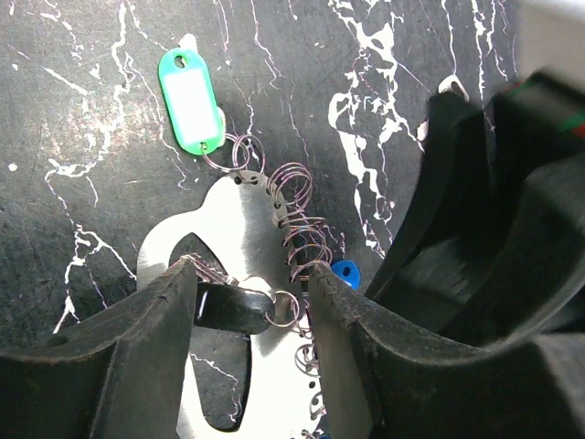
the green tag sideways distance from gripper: 0.030 metres left
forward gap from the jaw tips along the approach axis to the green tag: 0.083 metres
